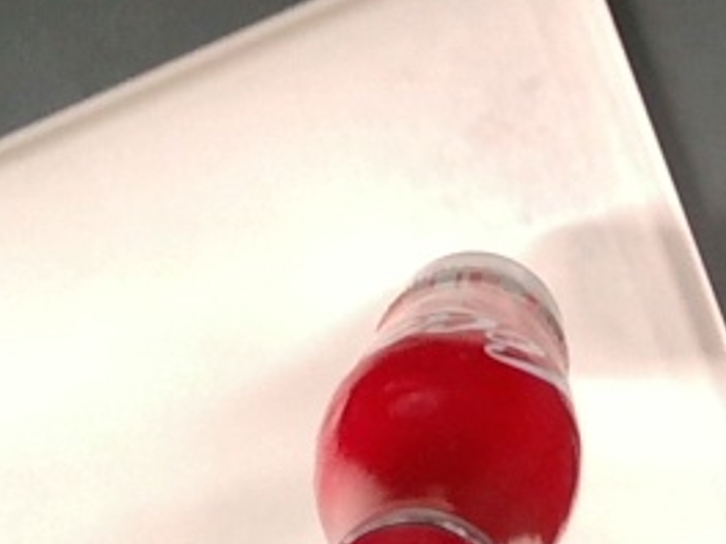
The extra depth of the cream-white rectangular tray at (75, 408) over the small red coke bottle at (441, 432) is 226 mm.
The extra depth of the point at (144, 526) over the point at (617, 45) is 83 mm.
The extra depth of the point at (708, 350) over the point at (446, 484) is 170 mm.
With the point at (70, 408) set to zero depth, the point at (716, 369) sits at -66 mm.
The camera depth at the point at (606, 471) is 361 mm.
